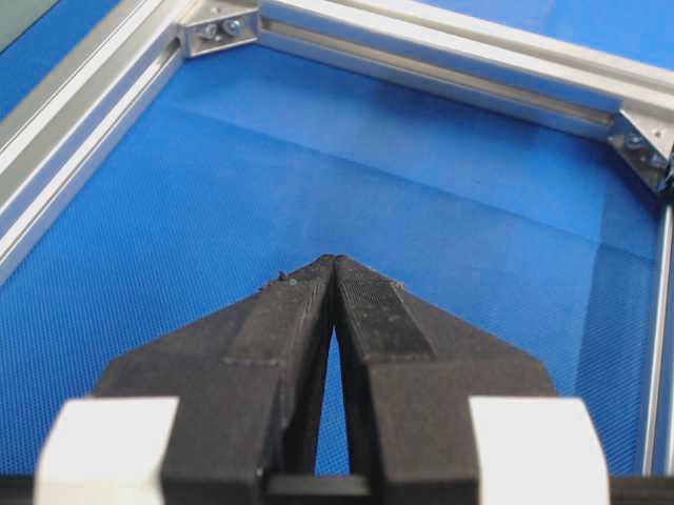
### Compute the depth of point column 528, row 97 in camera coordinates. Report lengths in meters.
0.300 m

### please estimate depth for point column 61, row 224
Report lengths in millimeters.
262 mm

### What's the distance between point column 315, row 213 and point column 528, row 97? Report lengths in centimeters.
11.2 cm

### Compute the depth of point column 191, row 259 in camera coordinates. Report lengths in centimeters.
25.6 cm

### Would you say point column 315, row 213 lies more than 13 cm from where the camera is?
yes

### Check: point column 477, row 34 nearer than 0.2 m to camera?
no

